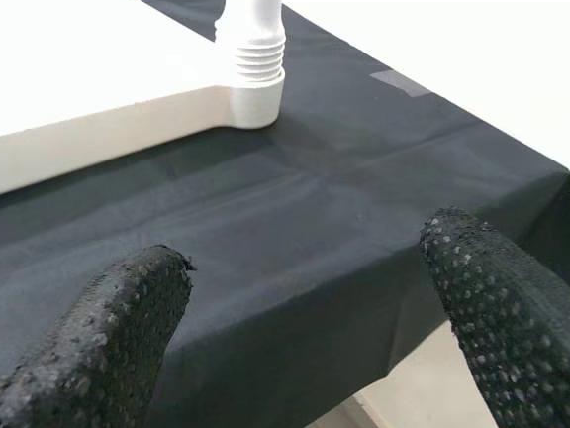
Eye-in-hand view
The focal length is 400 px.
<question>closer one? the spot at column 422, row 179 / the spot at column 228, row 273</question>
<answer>The closer one is the spot at column 228, row 273.</answer>
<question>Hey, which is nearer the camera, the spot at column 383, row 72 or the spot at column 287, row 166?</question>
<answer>The nearer one is the spot at column 287, row 166.</answer>
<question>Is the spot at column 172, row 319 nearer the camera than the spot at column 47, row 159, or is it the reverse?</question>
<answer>The spot at column 172, row 319 is closer to the camera.</answer>
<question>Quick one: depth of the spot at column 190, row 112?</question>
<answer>Estimated at 27.7 centimetres.</answer>
